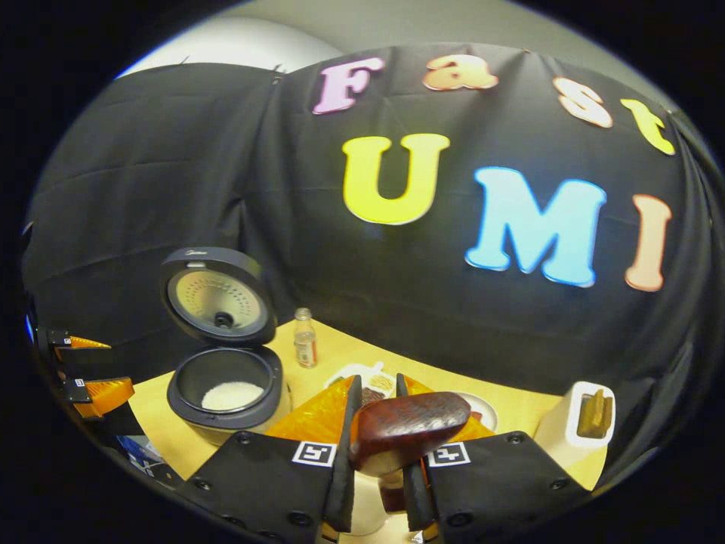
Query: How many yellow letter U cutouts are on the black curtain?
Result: There is one yellow letter U on the curtain.
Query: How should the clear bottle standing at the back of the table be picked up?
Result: Grip it gently around the middle of its body and lift it straight up so it doesn't tip over.
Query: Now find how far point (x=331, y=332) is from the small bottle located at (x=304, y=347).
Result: 0.275 m
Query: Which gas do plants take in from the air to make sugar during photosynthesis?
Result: Plants take in carbon dioxide during photosynthesis.
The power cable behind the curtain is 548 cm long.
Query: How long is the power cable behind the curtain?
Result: The power cable behind the curtain is 548 cm long.
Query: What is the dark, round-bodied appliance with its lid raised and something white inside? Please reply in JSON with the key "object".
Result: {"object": "rice cooker"}
